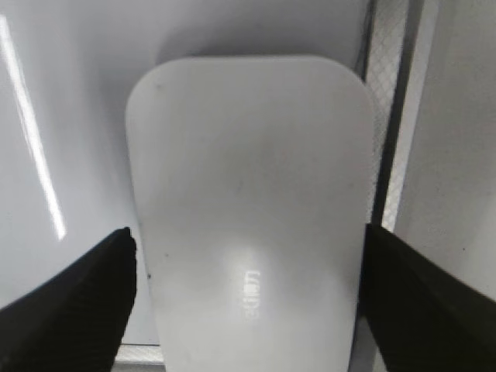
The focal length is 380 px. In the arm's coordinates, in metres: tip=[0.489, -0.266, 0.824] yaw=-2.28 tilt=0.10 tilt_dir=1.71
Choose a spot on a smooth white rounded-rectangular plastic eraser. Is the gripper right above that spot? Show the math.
Smooth white rounded-rectangular plastic eraser: pixel (248, 210)
Going straight down, the gripper lands at: (246, 251)
Gap right in the image ≈ 0.001 m
Gap up in the image ≈ 0.022 m
Image right, in the arm's axes = (cos(yaw), sin(yaw)) = (cos(-2.28), sin(-2.28)) = (-0.651, -0.759)
Image up, in the arm's axes = (-sin(yaw), cos(yaw)) = (0.759, -0.651)
Move = gap right × image right + gap up × image up = 0.001 × (-0.651, -0.759) + 0.022 × (0.759, -0.651) = (0.016, -0.015) m
New position = tip + move = (0.489, -0.266) + (0.016, -0.015) = (0.505, -0.281) m
Distance to move = √(0.016² + (-0.015)²) = 0.022 m
Lined up (within 0.02 m)? 0.022 ≥ 0.02, so no
